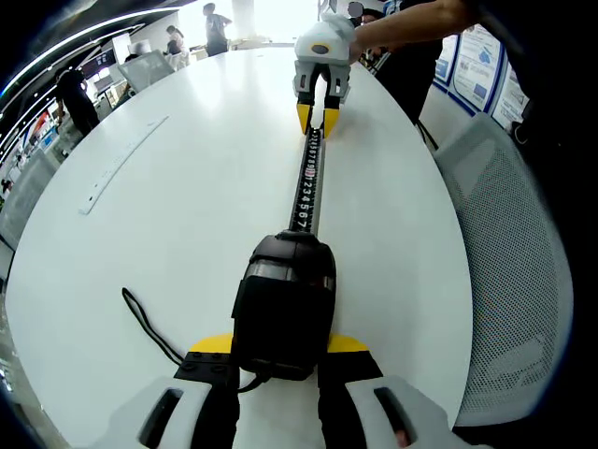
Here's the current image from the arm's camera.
1. How much farther off is the surface at <277, 202> than the surface at <238, 270>? Roughly is fine.
0.04 meters
2. How far is it from the surface at <438, 183> over to the surface at <184, 92>? Roughly is fine.
0.73 meters
3. Find which of the surface at <205, 146> and the surface at <421, 262> lies farther from the camera.
the surface at <205, 146>
